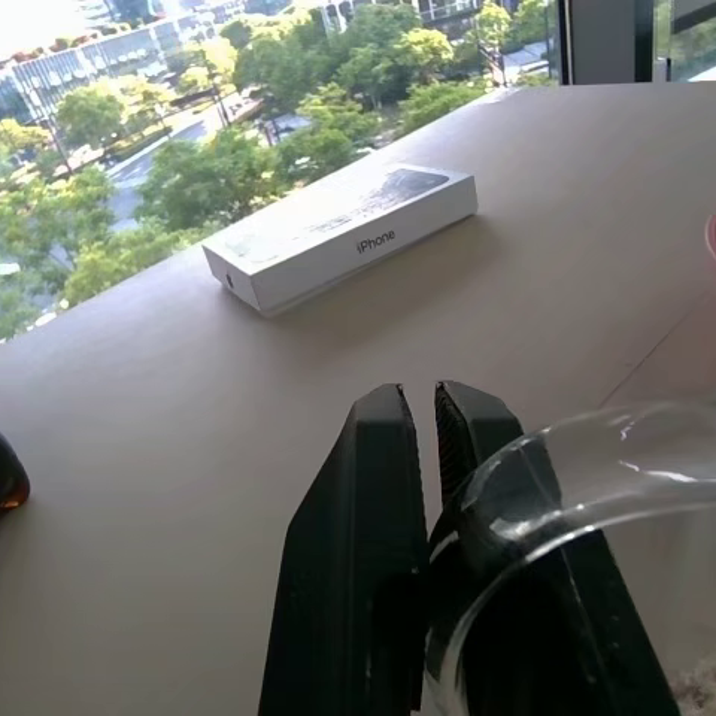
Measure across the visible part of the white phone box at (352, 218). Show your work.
Physical span ~ 17.6 cm
Edges: (223, 284), (450, 170)
Span in pixels = sqrt((450 - 223)**2 + (284 - 170)**2) = 254 px
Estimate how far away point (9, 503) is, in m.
0.264
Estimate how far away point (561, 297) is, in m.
0.304
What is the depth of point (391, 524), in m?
0.064
